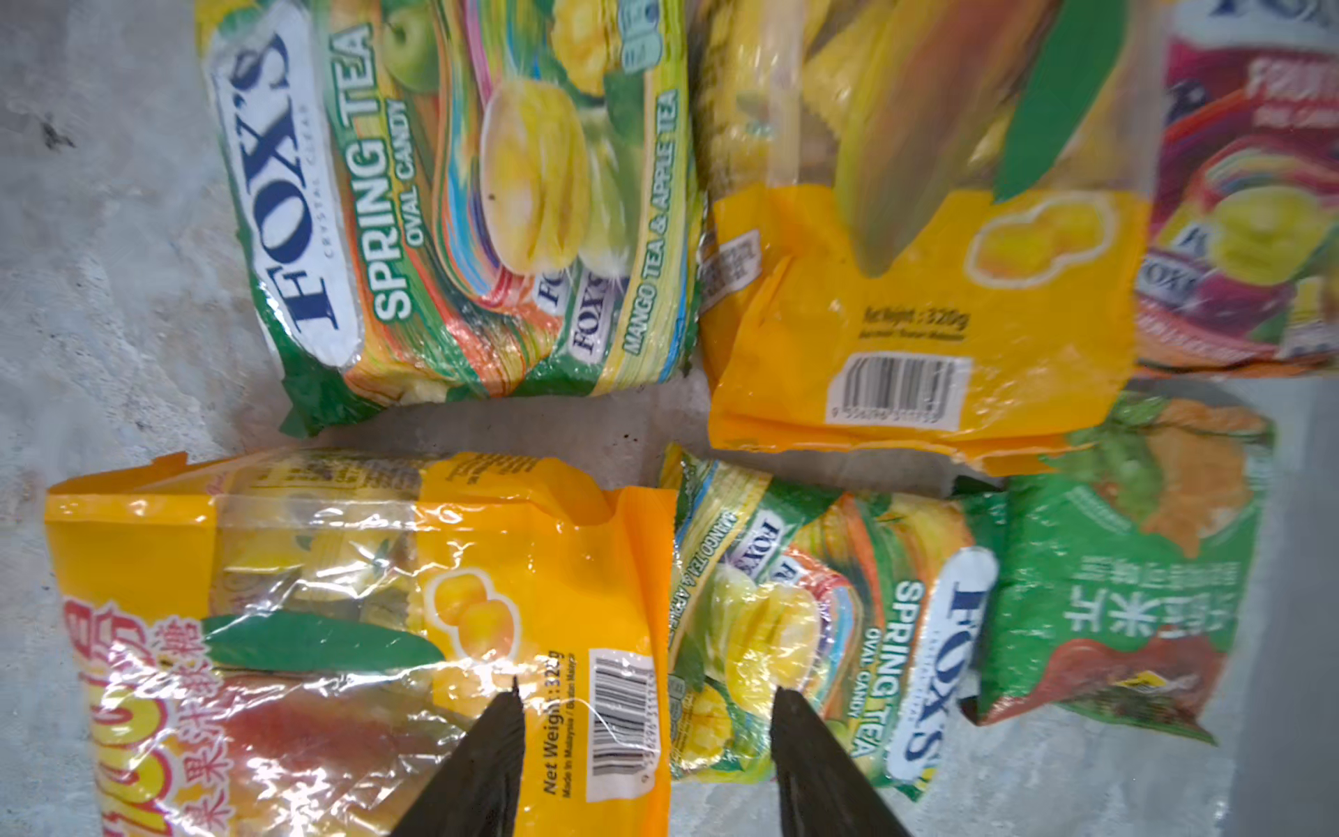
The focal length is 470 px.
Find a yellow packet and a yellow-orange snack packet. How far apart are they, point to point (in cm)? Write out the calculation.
Yellow packet: pixel (309, 602), depth ~ 11.7 cm
Yellow-orange snack packet: pixel (927, 141), depth ~ 13.3 cm
Offset across the image ~ 20.1 cm
Depth offset = 13.3 - 11.7 = 1.6 cm
Distance = sqrt(offset across the image**2 + depth offset**2) = sqrt(20.1**2 + 1.6**2) = 20.2 cm
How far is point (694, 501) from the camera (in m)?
0.174
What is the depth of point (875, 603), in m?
0.172
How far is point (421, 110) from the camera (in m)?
0.128
